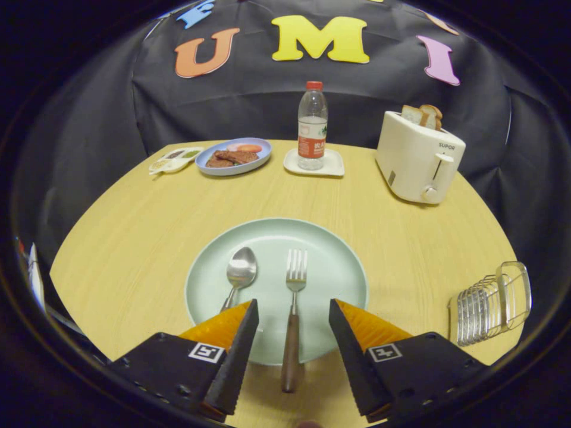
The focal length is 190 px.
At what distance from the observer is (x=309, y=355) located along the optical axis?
134 millimetres

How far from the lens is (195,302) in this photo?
0.180 metres

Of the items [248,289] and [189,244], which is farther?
[189,244]

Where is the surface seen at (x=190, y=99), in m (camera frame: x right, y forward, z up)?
(-0.414, 0.592, 0.559)

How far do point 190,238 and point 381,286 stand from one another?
289 mm

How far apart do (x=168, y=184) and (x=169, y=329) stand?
0.395m

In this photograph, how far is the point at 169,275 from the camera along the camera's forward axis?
0.220m

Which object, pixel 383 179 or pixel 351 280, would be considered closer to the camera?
pixel 351 280

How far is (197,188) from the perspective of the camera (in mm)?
398

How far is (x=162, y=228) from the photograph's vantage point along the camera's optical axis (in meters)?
0.298

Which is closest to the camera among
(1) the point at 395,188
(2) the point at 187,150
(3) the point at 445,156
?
(3) the point at 445,156

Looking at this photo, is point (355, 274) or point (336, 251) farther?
point (336, 251)

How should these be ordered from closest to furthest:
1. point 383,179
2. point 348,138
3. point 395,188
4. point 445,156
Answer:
point 445,156 < point 395,188 < point 383,179 < point 348,138

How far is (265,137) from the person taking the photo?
698 millimetres

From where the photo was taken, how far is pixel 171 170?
1.482 ft

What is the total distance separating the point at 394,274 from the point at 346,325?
15.7 centimetres

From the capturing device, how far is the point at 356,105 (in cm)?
53.1

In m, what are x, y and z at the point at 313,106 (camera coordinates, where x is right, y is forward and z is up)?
(0.050, 0.313, 0.239)

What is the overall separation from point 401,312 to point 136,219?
1.637 feet

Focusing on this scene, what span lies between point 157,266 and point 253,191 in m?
0.242

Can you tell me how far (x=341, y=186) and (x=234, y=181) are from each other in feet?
0.768

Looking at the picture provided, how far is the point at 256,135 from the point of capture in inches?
27.40

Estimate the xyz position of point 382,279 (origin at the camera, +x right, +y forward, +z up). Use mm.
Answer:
(123, 210, -96)
